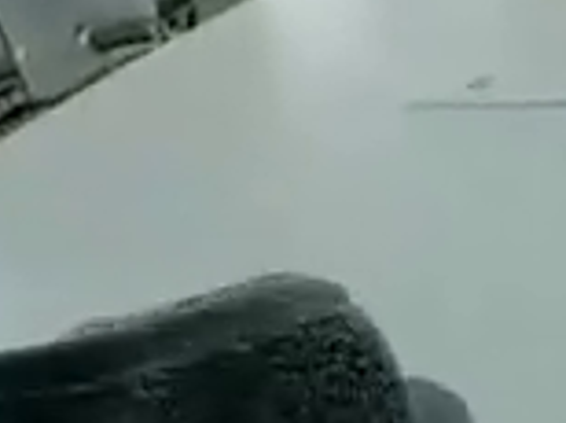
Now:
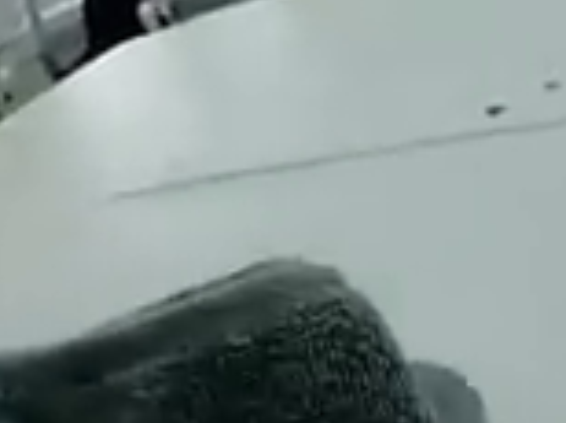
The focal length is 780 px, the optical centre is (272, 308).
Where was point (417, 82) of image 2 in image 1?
out of view
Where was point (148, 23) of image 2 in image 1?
out of view
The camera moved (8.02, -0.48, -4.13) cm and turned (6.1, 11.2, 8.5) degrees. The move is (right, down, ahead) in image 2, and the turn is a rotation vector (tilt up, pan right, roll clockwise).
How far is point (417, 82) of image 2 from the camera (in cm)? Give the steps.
Match in image 1: out of view, so can't triangulate
Depth ≈ 43.5 cm
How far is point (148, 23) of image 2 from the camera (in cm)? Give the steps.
Match in image 1: out of view, so can't triangulate
Depth ≈ 260.9 cm
